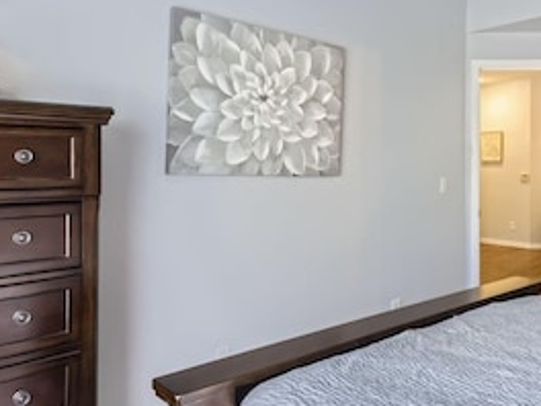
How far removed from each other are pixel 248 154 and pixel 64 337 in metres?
1.21

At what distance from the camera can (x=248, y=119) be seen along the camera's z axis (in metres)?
2.75

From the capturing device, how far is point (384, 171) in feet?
10.9

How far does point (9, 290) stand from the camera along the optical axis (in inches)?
70.3

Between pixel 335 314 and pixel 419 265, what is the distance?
0.76m

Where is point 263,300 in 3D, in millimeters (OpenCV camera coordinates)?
(-3, 480, 2871)

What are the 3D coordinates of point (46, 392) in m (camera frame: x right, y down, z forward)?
(-0.63, 0.55, 1.86)

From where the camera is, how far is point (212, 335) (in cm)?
272

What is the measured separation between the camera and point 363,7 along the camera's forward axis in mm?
3168

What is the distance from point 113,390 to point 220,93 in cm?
134

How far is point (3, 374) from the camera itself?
179 centimetres

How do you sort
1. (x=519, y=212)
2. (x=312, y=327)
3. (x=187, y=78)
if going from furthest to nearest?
(x=519, y=212) > (x=312, y=327) > (x=187, y=78)

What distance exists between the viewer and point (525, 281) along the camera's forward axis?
210 centimetres

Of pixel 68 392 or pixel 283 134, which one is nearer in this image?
pixel 68 392

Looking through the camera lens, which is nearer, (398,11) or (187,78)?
(187,78)

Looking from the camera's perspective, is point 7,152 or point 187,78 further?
point 187,78

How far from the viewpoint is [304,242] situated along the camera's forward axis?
3.01 metres

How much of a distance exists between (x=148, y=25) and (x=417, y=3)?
1.83 m

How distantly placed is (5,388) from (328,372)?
1.00m

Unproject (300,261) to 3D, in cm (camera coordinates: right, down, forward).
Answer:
(19, 30, 300)

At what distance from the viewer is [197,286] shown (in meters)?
2.66

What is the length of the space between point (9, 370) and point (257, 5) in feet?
6.13

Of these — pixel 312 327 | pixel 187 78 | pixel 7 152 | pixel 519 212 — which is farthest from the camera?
pixel 519 212
